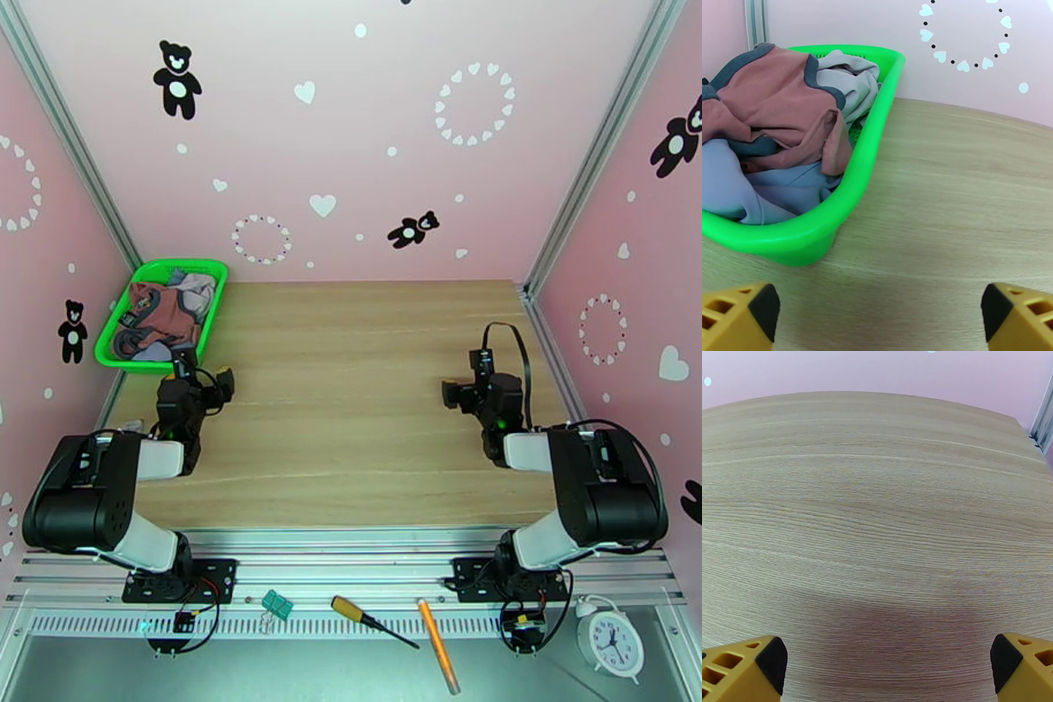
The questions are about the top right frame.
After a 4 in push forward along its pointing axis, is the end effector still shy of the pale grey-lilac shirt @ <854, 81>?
Yep.
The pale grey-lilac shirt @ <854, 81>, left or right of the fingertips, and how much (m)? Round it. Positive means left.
+0.03
